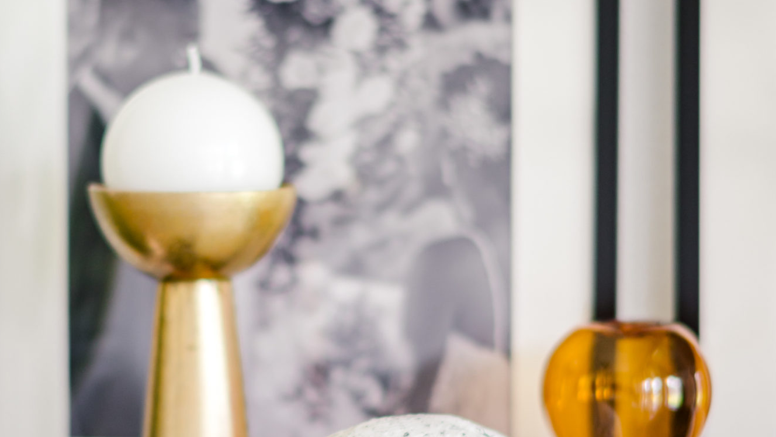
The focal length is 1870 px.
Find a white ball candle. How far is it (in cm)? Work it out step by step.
Position in the image: (193, 137)
Opposite edges: (104, 137), (281, 139)
Span in pixels = √((281 - 104)² + (139 - 137)²) = 177 px
Actual span ≈ 9.1 cm
Depth = focal length × actual span / span in pixels = 1870 × 9.1 / 177 = 96.1 cm
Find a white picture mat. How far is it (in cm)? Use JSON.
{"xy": [38, 48], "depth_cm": 110.7}
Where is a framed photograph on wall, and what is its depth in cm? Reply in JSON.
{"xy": [338, 25], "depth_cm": 109.5}
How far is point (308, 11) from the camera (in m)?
1.09
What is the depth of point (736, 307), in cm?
108.1
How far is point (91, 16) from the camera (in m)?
1.10
